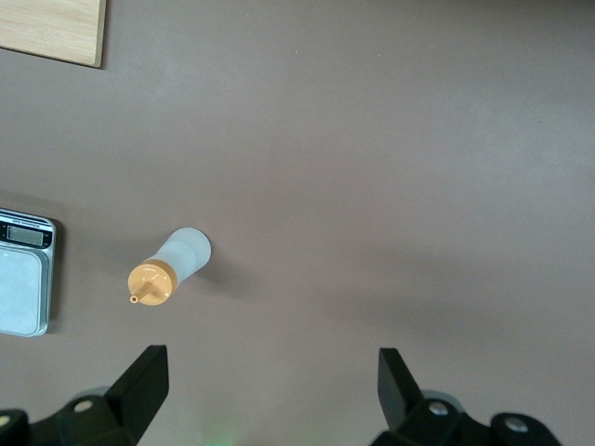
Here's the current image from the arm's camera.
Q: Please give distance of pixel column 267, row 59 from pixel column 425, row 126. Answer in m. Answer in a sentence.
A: As the crow flies, pixel column 267, row 59 to pixel column 425, row 126 is 0.254 meters.
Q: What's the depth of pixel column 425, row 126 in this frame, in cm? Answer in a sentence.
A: The camera sees pixel column 425, row 126 at a depth of 53.8 centimeters.
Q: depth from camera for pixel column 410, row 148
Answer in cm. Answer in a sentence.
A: The camera is separated from pixel column 410, row 148 by 54.4 centimeters.
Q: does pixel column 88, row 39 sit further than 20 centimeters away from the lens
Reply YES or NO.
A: YES
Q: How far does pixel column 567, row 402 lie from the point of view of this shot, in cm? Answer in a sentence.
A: In camera coordinates, pixel column 567, row 402 has a depth of 63.1 centimeters.
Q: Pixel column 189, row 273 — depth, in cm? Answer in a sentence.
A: The distance from the camera to pixel column 189, row 273 is 49.9 centimeters.
